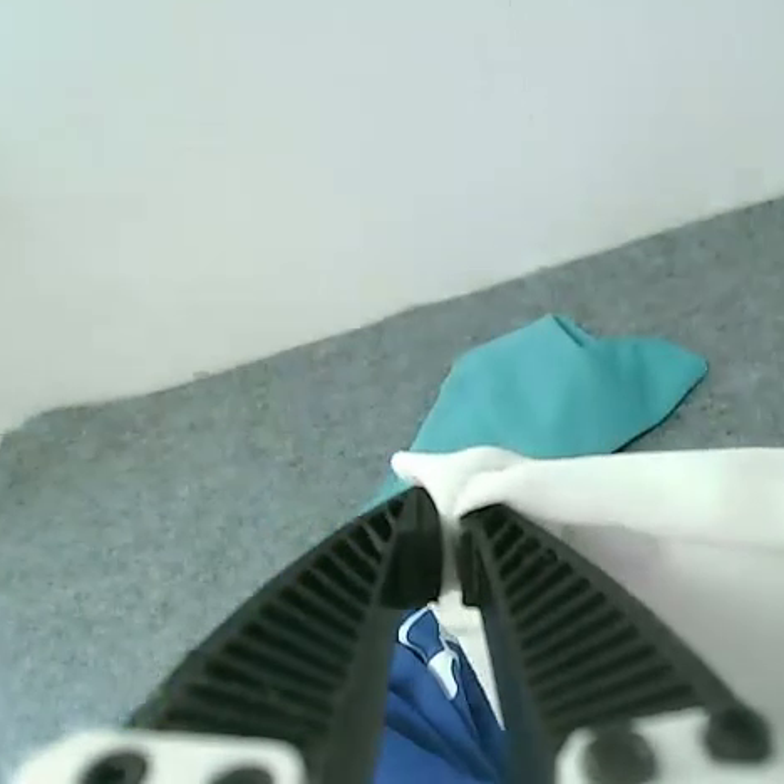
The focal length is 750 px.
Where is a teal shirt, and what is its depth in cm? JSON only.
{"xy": [553, 399], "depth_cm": 43.3}
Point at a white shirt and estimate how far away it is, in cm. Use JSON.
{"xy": [763, 533], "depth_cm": 15.0}
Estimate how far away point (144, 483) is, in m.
0.56
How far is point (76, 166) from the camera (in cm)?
49.4
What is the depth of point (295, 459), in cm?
53.0
